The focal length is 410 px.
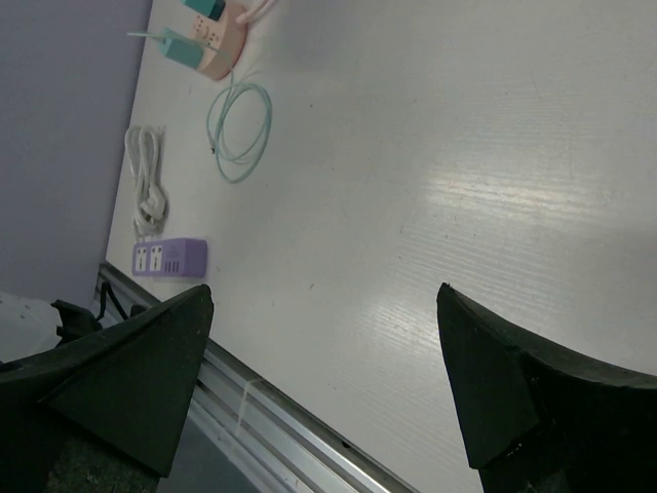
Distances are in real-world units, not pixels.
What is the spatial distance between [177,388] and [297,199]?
301 millimetres

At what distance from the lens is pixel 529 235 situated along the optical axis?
0.253 metres

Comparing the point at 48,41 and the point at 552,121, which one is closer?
the point at 552,121

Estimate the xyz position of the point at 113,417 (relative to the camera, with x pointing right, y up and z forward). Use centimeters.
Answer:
(-4.7, -3.7, 8.5)

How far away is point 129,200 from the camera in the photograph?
0.708 metres

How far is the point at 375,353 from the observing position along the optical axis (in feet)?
1.059

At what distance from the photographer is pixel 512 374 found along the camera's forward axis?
0.083 metres

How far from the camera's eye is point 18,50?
62.1cm

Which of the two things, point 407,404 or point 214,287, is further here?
point 214,287

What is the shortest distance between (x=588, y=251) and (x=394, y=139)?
0.546 ft

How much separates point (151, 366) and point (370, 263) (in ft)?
0.809

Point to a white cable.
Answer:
(147, 180)

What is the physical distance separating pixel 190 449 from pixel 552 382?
0.527m

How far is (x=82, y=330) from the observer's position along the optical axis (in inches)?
18.54

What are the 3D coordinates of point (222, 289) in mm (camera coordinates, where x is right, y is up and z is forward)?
(-136, -53, 482)

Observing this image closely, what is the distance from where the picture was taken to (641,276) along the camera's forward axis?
212 millimetres

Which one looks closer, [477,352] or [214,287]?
[477,352]

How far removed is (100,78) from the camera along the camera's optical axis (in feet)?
2.312
